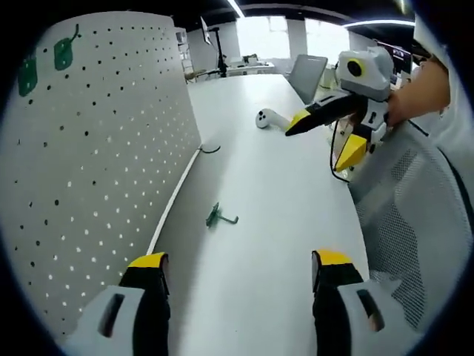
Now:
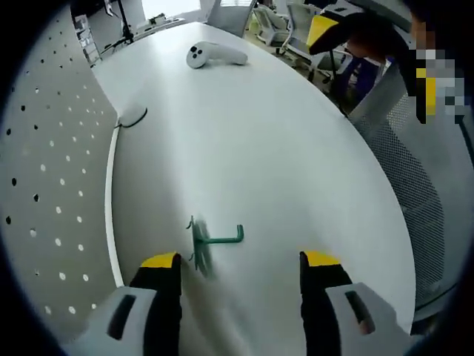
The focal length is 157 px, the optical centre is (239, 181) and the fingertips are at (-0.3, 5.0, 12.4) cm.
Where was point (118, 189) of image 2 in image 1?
[184, 189]
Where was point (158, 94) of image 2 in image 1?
[231, 139]
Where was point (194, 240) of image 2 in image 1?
[212, 212]
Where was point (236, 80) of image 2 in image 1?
[281, 146]
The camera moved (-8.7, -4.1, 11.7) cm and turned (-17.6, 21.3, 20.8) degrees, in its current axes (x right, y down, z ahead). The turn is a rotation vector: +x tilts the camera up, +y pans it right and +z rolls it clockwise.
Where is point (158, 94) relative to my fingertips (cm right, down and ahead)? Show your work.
Same point in image 1: (231, 139)
Lens distortion: too large to triangulate
Depth by eye ≈ 22.2 cm
Right of the camera ≈ -14.3 cm
Down from the camera ≈ -15.4 cm
From the fingertips = (right, down, depth) - fingertips = (-14.3, -15.4, 22.2) - (-0.3, 5.0, 12.4) = (-14.0, -20.4, 9.8) cm
If I closed now, would that point be between the fingertips? no
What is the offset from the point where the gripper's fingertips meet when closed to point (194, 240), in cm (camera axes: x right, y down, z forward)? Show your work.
Same point in image 1: (212, 212)
Lens distortion: small
With the camera's turn undone = (212, 212) rotated by (17.6, -21.3, -20.8) degrees = (153, 185)
Shift in y = 185 - 240 = -55 px
Pixels from centre = 185 - 181 = 4 px
Depth = (focal length · move down - pixels from centre · move ahead) / shift = (157 · (-4.1) - 4 · 11.7) / (-55) = (-643.7 - 46.8) / (-55) = -690.5 / (-55) = 12.6 cm
Right of the camera ≈ -3.9 cm
Down from the camera ≈ 5.2 cm
From the fingertips = (right, down, depth) - fingertips = (-3.9, 5.2, 12.6) - (-0.3, 5.0, 12.4) = (-3.6, 0.2, 0.2) cm
If I closed now, would that point be between the fingertips? maybe
